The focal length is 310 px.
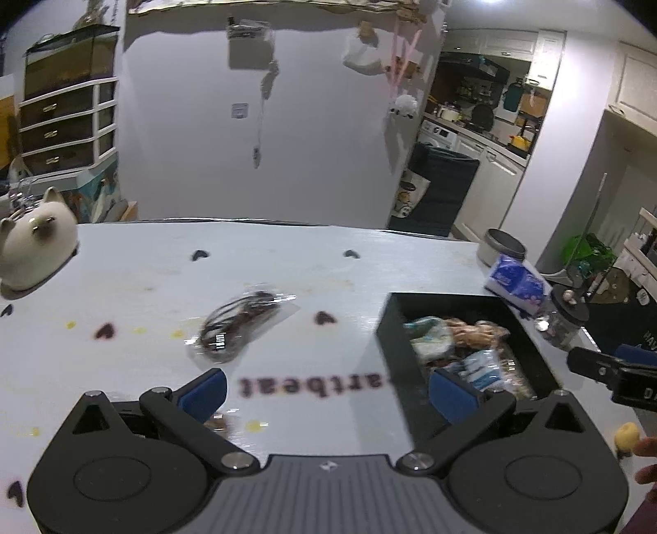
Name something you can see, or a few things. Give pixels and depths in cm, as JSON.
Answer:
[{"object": "white table", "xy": [288, 263], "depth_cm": 48.7}]

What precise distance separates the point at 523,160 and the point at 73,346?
233.2 centimetres

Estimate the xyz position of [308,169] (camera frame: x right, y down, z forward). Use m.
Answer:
(-0.074, -0.502, 1.101)

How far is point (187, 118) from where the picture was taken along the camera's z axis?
866mm

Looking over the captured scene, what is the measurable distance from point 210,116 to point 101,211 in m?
0.508

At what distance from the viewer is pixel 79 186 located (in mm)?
650

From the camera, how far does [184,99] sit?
814mm

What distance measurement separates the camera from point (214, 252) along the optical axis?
0.472 m

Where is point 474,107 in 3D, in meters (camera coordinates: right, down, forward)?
(1.479, -1.945, 2.378)

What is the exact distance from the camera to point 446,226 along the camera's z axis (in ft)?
4.838

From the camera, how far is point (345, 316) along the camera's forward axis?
0.422m

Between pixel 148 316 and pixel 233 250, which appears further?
pixel 233 250

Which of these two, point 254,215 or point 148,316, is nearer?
point 148,316

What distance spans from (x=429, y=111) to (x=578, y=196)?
6.552 ft

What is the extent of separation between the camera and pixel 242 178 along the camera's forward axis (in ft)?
3.523

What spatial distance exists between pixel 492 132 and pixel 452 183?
182.3cm

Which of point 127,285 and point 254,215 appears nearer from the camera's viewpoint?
point 127,285

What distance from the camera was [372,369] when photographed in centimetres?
36.2
